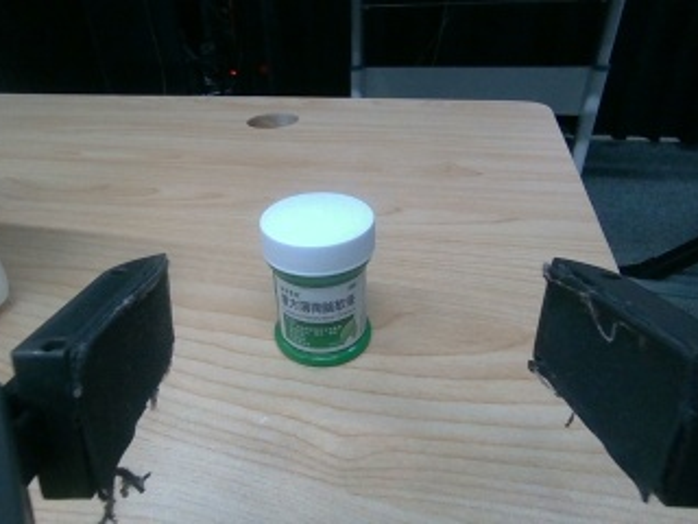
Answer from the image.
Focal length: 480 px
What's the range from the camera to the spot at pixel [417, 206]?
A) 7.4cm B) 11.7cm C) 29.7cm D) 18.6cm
C
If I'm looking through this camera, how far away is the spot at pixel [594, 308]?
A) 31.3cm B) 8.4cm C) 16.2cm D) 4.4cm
B
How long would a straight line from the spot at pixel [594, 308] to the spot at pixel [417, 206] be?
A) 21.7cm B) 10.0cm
A
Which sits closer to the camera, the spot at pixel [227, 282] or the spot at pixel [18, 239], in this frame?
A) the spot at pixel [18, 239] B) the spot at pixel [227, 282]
B
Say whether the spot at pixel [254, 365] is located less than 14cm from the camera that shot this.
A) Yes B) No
B
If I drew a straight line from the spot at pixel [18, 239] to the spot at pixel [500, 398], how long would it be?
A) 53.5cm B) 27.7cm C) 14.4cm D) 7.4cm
B
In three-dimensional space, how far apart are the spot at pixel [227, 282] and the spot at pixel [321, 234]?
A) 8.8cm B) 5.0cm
A
